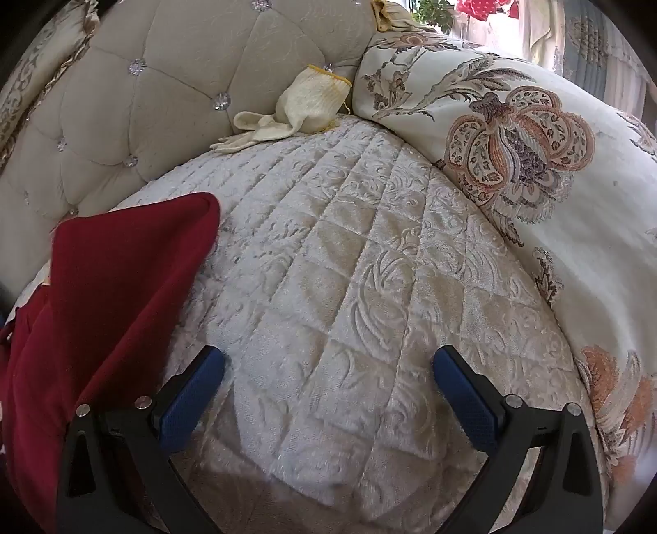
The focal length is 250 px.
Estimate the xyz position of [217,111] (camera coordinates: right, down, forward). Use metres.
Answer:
(-0.140, -0.204, 0.242)

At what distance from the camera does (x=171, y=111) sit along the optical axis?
0.700ft

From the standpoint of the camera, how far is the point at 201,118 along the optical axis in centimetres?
24.0

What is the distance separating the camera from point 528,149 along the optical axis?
10.9 centimetres

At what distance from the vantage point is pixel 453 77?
138 millimetres

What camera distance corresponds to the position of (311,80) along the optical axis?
0.23 meters

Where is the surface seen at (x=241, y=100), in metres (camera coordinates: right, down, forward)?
(-0.109, -0.217, 0.242)

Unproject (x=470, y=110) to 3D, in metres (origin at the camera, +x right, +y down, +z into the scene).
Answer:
(0.106, -0.124, 0.138)

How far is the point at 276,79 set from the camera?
0.774 feet

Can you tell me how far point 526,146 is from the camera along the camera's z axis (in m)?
0.11

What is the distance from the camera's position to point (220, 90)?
223 mm

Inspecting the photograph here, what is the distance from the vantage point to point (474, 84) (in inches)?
4.94
